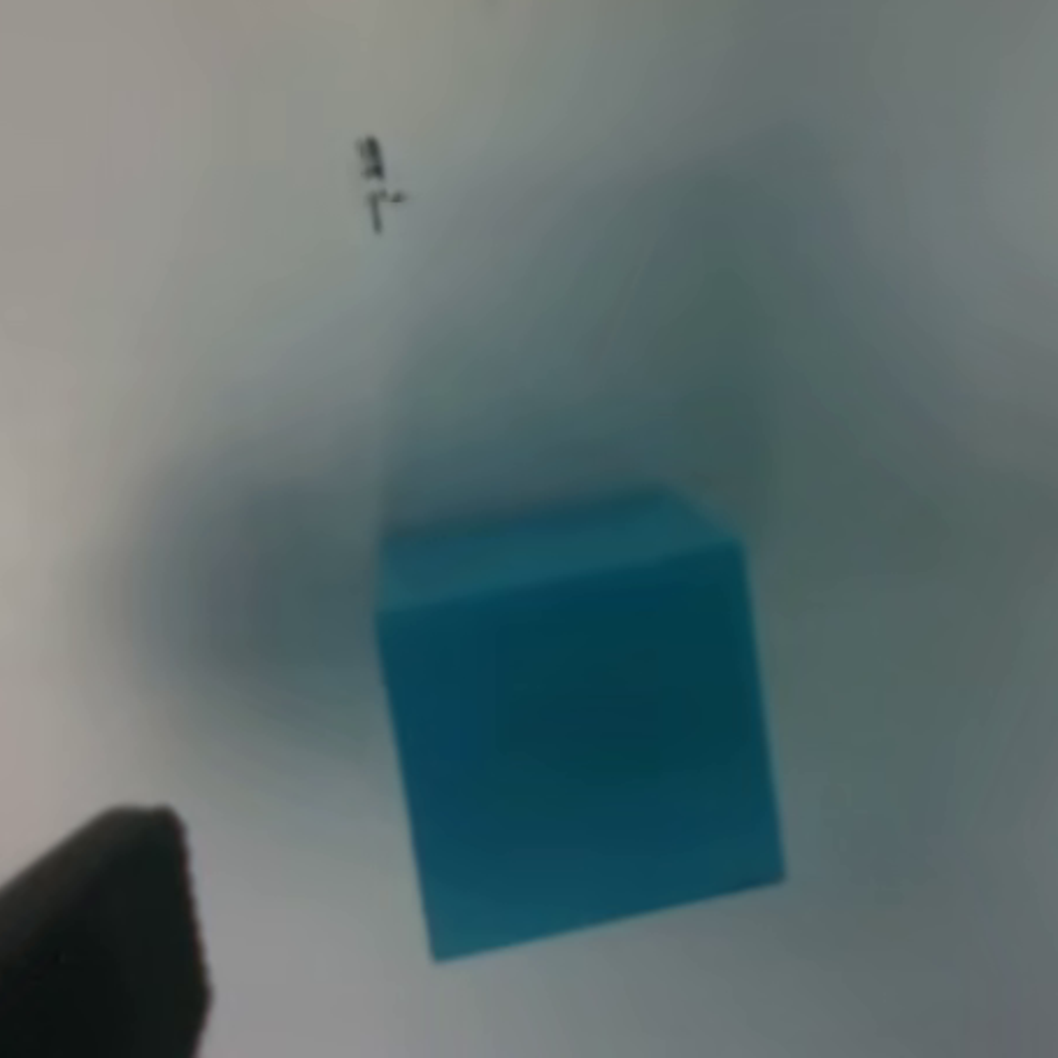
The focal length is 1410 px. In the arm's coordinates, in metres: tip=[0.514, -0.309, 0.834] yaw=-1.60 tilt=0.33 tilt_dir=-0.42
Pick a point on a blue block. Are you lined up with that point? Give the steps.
Blue block: pixel (577, 712)
Going straight down, the gripper lands at: (633, 745)
Gap right in the image ≈ -0.006 m
Gap up in the image ≈ 0.004 m
Image right, in the arm's axes = (cos(yaw), sin(yaw)) = (cos(-1.60), sin(-1.60)) = (-0.029, -1.000)
Image up, in the arm's axes = (-sin(yaw), cos(yaw)) = (1.000, -0.029)
Move = gap right · image right + gap up · image up = -0.006 · (-0.029, -1.000) + 0.004 · (1.000, -0.029) = (0.004, 0.006) m
Goal = tip + move = (0.514, -0.309) + (0.004, 0.006) = (0.518, -0.303) m
Distance to move = √(0.004² + 0.006²) = 0.007 m
Lined up (within 0.02 m)? 0.007 < 0.02, so yes
